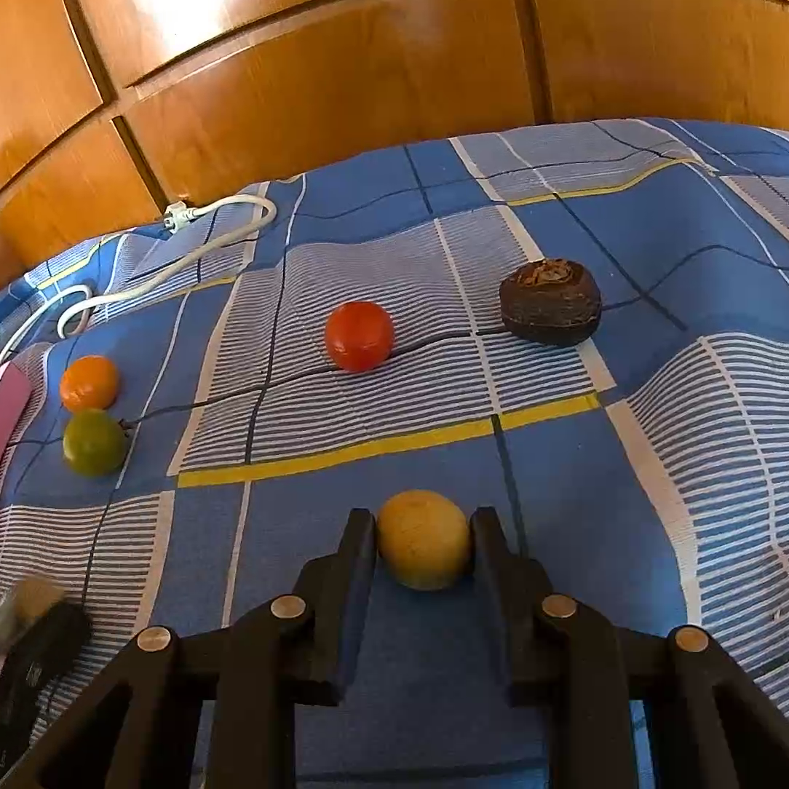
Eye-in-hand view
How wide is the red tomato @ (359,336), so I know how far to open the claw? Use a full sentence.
The breadth of the red tomato @ (359,336) is about 29 mm.

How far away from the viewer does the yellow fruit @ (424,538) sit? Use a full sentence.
Relative to the camera, the yellow fruit @ (424,538) sits at a depth of 106 mm.

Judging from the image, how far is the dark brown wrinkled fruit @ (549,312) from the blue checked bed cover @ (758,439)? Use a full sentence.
The distance of the dark brown wrinkled fruit @ (549,312) from the blue checked bed cover @ (758,439) is about 88 mm.

